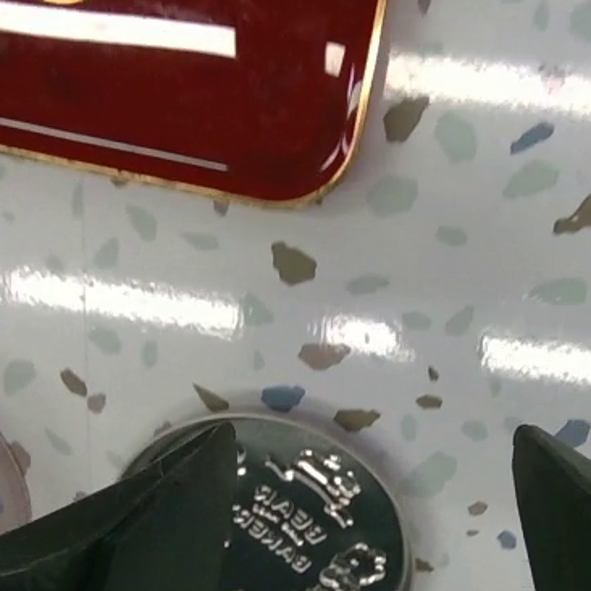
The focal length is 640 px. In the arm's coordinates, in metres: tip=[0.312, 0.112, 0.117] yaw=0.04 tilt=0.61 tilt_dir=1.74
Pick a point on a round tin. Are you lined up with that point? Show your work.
Round tin: at (314, 580)
Going straight down, the gripper lands at: (401, 335)
Offset right in the picture ~ -0.041 m
Offset up in the picture ~ -0.117 m
Picture right, in the arm's axes = (cos(yaw), sin(yaw)) = (cos(0.04), sin(0.04)) = (0.999, 0.040)
Picture up, in the arm's axes = (-sin(yaw), cos(yaw)) = (-0.040, 0.999)
Move = offset right * picture right + offset up * picture up = -0.041 * (0.999, 0.040) + (-0.117) * (-0.040, 0.999) = (-0.036, -0.119) m
Target = tip + move = (0.312, 0.112) + (-0.036, -0.119) = (0.276, -0.007) m
Length of the move = sqrt((-0.036)**2 + (-0.119)**2) = 0.124 m
Lined up (within 0.02 m)? 0.124 >= 0.02, so no
